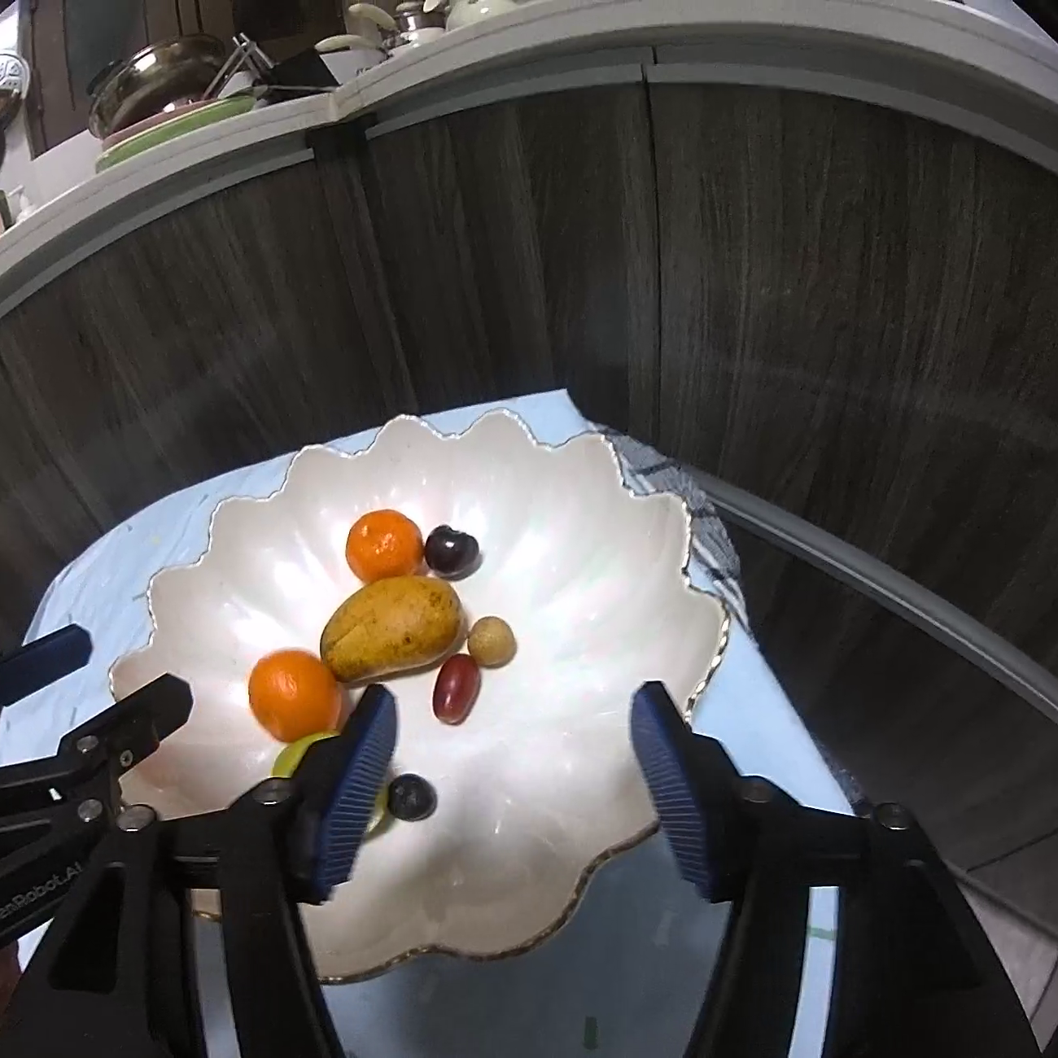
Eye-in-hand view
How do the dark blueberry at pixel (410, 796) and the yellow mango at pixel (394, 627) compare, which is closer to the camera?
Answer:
dark blueberry
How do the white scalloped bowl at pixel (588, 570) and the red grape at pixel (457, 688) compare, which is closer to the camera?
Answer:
red grape
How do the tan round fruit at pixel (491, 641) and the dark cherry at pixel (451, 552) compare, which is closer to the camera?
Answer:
tan round fruit
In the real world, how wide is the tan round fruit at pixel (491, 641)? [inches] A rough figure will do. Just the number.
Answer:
1
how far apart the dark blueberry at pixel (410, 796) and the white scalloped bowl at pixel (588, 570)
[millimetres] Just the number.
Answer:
137
